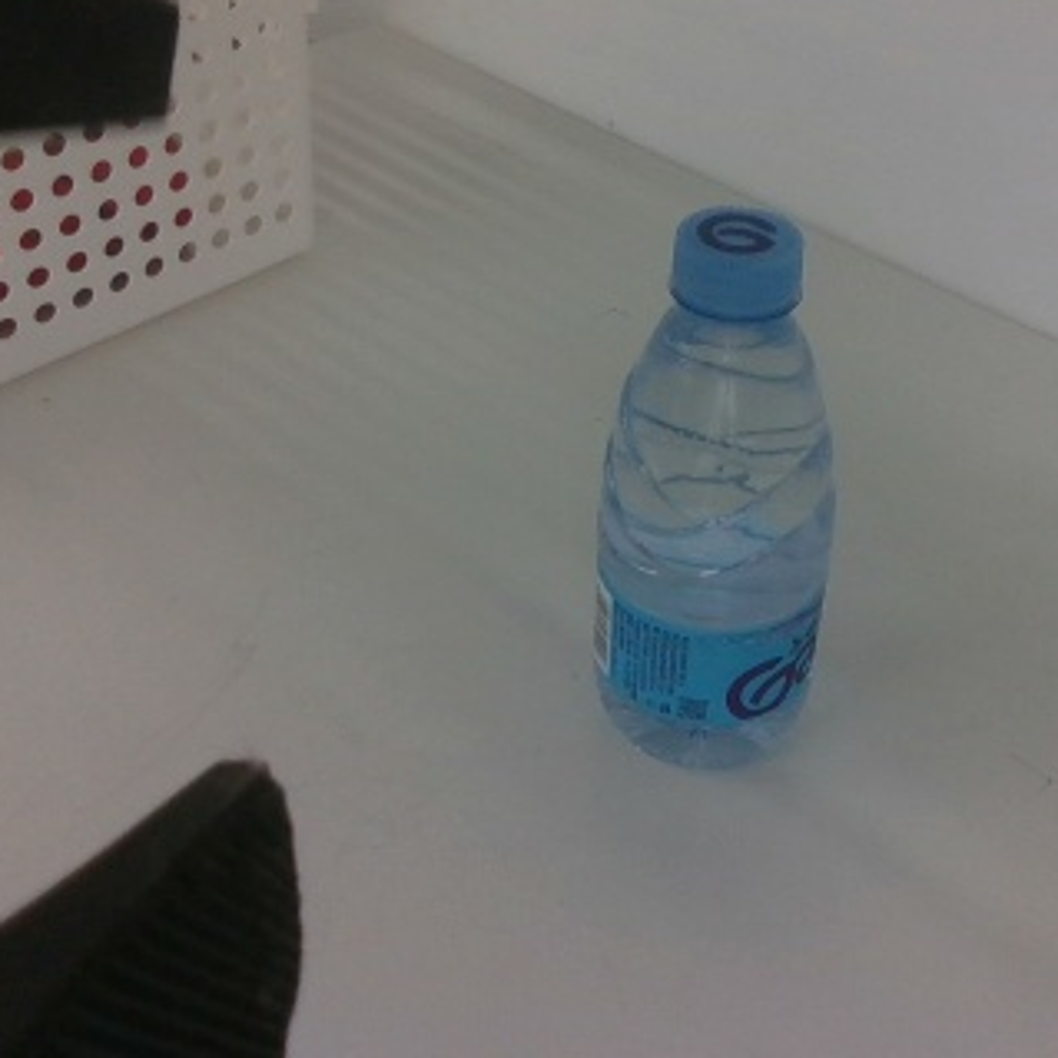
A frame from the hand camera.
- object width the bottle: 6cm
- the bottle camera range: 37cm
